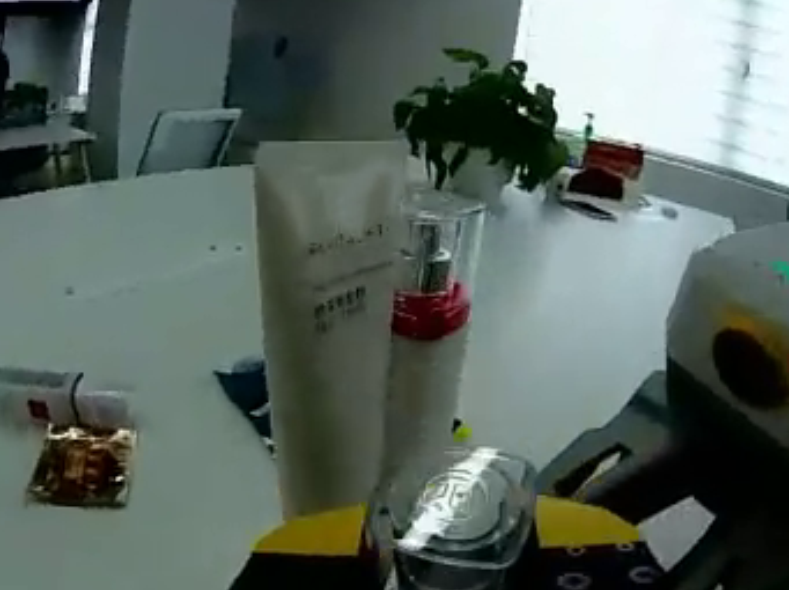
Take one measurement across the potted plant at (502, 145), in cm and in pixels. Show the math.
Real span ≈ 32.1 cm
Opposite edges: (435, 84), (543, 182)
Span in the image = sqrt((543 - 435)^2 + (182 - 84)^2) = 146 px
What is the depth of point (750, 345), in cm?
9.4
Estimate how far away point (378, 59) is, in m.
2.668
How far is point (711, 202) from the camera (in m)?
2.049
